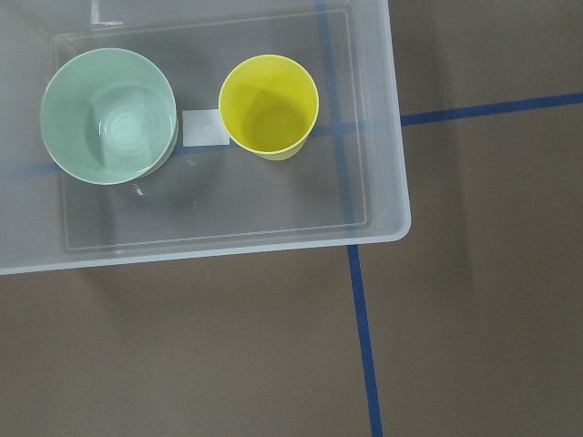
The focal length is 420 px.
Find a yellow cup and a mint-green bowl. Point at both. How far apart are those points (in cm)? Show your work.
Yellow cup: pixel (268, 97), depth ≈ 39.0 cm
Mint-green bowl: pixel (107, 106), depth ≈ 41.4 cm
Gap across the image ≈ 15.8 cm
Depth gap = 41.4 - 39.0 = 2.4 cm
Distance = √(gap across the image² + depth gap²) = √(15.8² + 2.4²) = 16.0 cm
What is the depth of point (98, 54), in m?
0.37
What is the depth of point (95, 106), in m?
0.41
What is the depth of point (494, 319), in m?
0.39
